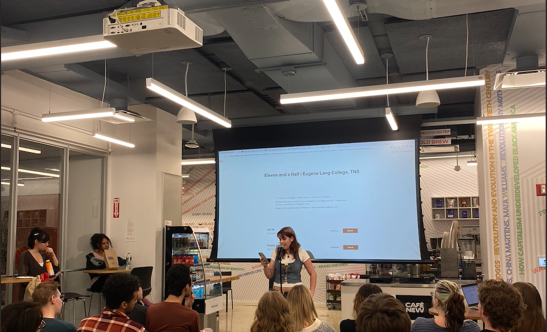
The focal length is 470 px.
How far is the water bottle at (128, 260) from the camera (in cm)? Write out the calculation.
Endpoints: (128, 252), (128, 269)
Actual size ≈ 27.8 cm
Size in pixels = 269 − 252 = 17 px
Distance = focal length × actual size / size in pixels = 470 × 27.8 / 17 = 768.6 cm
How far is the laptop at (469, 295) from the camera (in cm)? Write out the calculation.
Endpoints: (469, 284), (472, 306)
Actual size ≈ 18.7 cm
Size in pixels = √((472 − 469)² + (306 − 284)²) = 22 px
Distance = focal length × actual size / size in pixels = 470 × 18.7 / 22 = 399.5 cm
